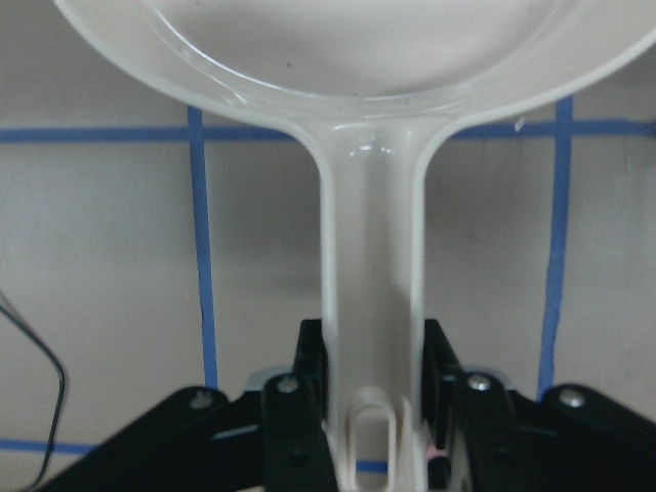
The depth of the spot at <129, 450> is 8.8 cm.
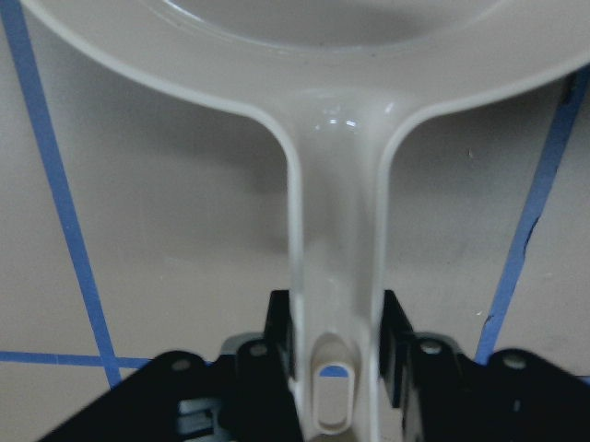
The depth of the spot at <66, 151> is 20.9 cm.
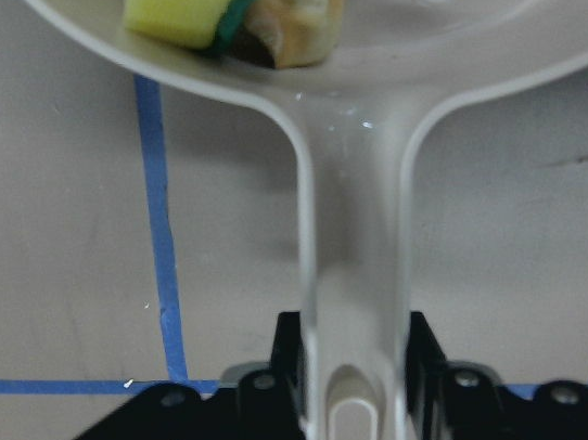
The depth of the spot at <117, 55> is 13.5 cm.
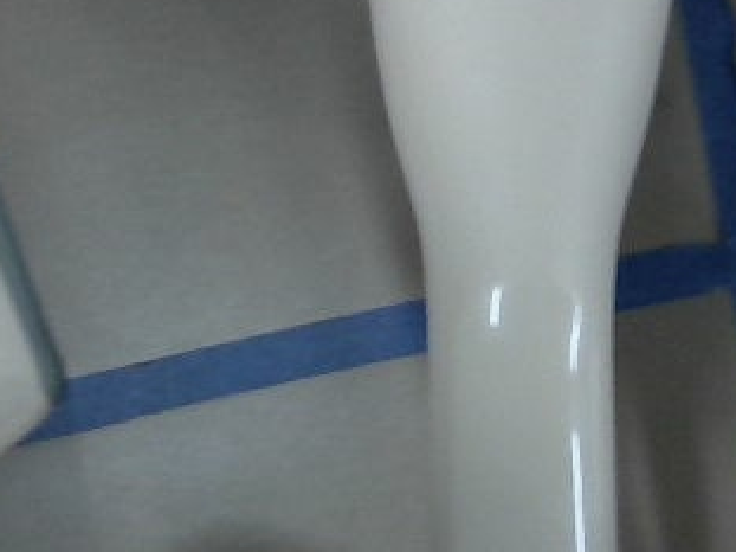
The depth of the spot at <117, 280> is 19.9 cm.
